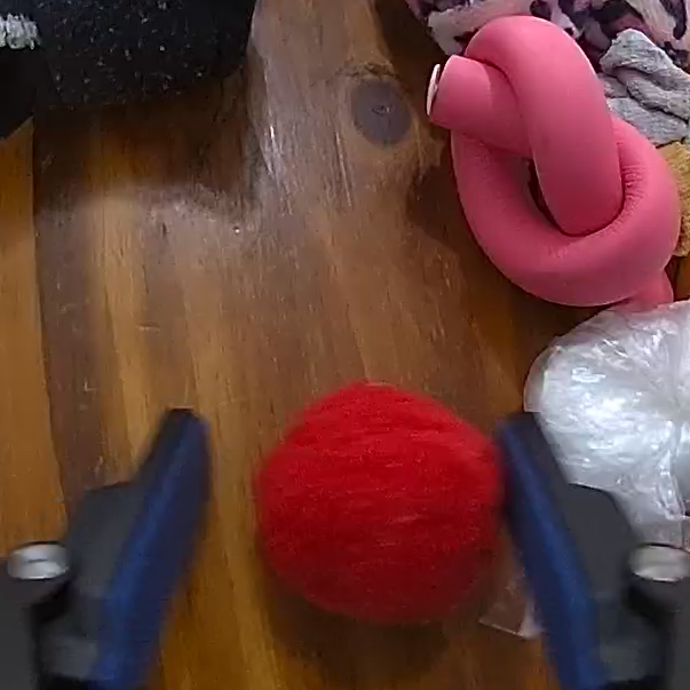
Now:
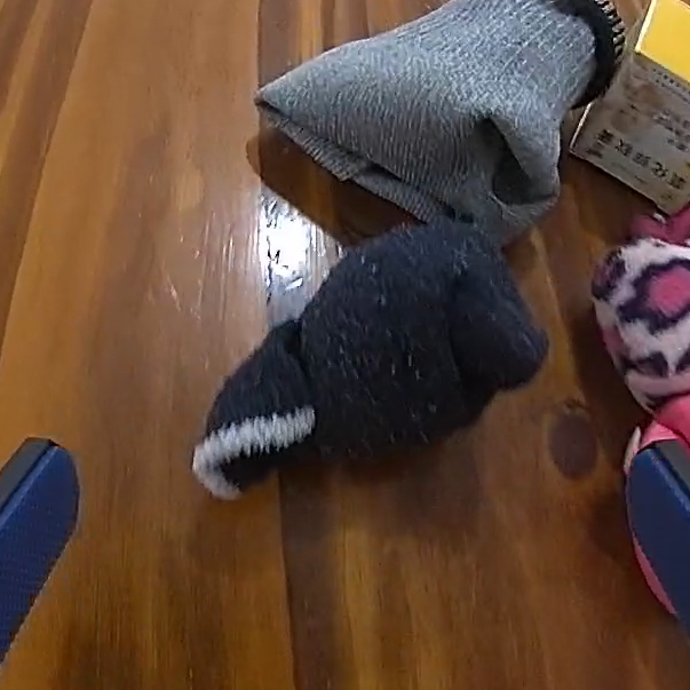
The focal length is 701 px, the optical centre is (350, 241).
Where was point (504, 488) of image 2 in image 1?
[293, 151]
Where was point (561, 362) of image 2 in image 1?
[362, 30]
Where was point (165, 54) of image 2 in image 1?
out of view
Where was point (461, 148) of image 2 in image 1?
out of view
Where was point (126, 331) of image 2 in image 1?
out of view
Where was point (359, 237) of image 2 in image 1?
out of view
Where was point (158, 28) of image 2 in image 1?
out of view
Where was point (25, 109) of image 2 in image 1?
out of view
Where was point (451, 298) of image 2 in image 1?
out of view
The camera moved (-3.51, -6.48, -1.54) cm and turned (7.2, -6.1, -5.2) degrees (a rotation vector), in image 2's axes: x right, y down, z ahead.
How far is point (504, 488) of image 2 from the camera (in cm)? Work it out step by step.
Same point in image 1: (293, 151)
Lens distortion: too large to triangulate
Depth by eye ≈ 17.1 cm
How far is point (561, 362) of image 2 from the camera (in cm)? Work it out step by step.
Same point in image 1: (362, 30)
Lens distortion: too large to triangulate
Depth by eye ≈ 19.2 cm
